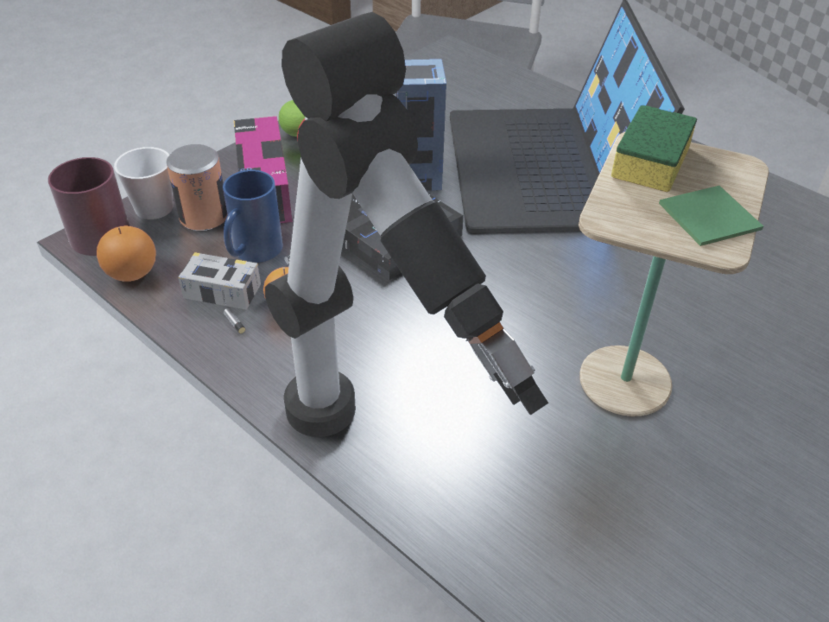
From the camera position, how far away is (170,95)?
3.211 meters

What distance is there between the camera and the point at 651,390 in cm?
103.9

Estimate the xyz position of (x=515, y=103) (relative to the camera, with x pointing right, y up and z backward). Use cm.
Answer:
(18.4, 38.0, -154.1)

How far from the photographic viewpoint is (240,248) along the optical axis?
1.190 m

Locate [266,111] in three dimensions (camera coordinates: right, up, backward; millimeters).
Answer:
(-551, 740, -3133)

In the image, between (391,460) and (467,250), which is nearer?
(467,250)

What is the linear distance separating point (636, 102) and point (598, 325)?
1.200 ft

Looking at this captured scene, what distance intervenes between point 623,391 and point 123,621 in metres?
1.212

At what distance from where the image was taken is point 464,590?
85.5cm

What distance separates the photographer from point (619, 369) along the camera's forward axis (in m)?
1.063

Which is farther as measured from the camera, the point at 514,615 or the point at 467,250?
the point at 514,615

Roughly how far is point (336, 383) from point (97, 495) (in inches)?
47.35

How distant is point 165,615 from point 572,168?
1204 millimetres

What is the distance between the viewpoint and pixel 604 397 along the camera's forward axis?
1.029 m

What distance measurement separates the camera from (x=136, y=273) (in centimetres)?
115.3

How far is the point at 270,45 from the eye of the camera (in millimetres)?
3510

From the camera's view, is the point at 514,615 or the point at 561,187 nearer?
the point at 514,615
